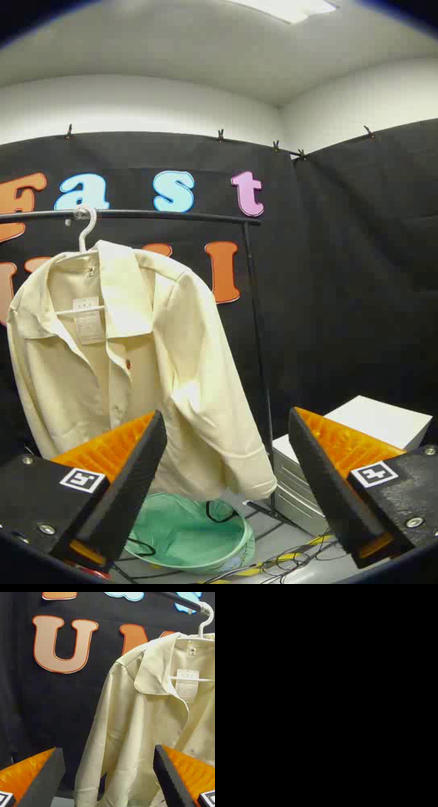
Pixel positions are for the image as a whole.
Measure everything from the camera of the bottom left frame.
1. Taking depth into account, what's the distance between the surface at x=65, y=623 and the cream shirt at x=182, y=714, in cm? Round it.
Close to 77 cm.
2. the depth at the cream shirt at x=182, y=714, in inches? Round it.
The depth is 15 in.
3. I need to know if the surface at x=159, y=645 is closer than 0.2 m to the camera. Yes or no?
No.
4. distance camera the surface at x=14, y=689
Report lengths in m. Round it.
The depth is 1.00 m.
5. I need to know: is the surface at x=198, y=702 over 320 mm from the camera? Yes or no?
Yes.
